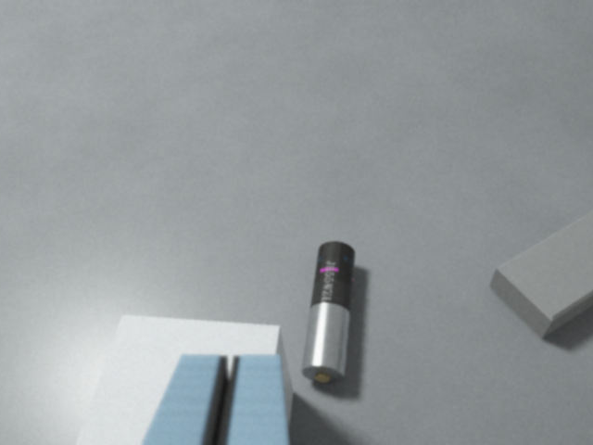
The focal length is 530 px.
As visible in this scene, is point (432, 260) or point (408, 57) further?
point (408, 57)

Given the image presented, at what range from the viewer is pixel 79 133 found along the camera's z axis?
273mm

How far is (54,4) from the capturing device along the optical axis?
0.37 meters

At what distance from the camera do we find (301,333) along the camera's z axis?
0.19 m

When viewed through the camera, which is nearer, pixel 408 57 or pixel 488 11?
pixel 408 57

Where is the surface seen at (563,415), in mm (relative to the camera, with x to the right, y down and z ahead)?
(83, 60, 166)

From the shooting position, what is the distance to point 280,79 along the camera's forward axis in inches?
11.34

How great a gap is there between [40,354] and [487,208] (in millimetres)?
184

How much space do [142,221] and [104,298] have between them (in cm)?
4.0

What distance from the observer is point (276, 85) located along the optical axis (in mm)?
285

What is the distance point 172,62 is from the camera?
0.31 metres

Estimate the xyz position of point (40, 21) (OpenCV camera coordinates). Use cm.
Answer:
(-17.3, -13.5, 35.2)

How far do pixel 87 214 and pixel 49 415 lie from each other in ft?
0.30

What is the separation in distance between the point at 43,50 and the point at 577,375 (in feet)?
1.09

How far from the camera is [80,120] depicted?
0.918ft

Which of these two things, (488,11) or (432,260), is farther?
(488,11)

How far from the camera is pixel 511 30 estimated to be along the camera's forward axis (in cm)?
29.9
